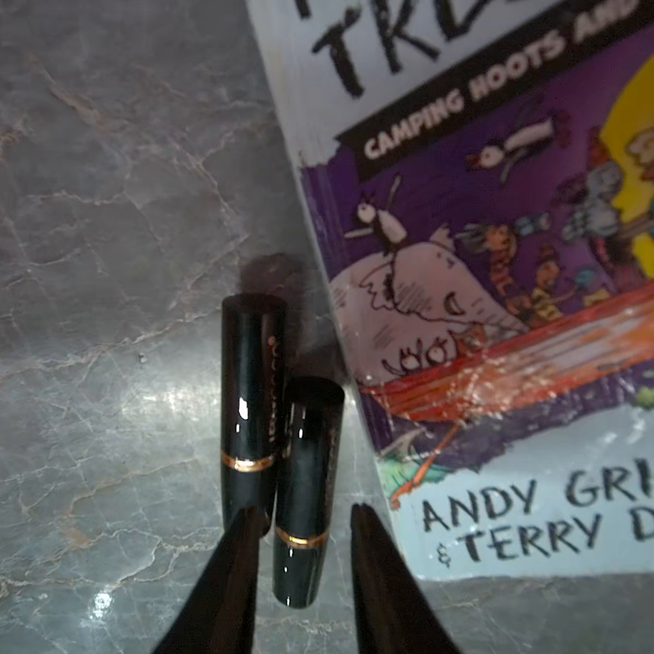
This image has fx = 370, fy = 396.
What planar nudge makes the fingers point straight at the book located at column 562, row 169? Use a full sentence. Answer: To line the gripper up with the book located at column 562, row 169, it should move 5.7 centimetres to the right and 8.0 centimetres up.
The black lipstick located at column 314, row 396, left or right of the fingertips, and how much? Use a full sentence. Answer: The lateral shift required before the jaws line up with the black lipstick located at column 314, row 396 is 0.4 centimetres to the right.
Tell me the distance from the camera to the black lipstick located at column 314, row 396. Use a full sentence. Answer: As far as I can tell, the black lipstick located at column 314, row 396 is 11.6 centimetres from the camera.
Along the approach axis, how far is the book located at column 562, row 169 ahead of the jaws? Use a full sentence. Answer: Depth-wise, along the approach, the book located at column 562, row 169 lies in front of the fingers by 2.4 centimetres.
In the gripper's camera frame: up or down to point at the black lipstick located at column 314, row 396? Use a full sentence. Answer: In the wrist camera frame, the gripper points at the black lipstick located at column 314, row 396 by going up.
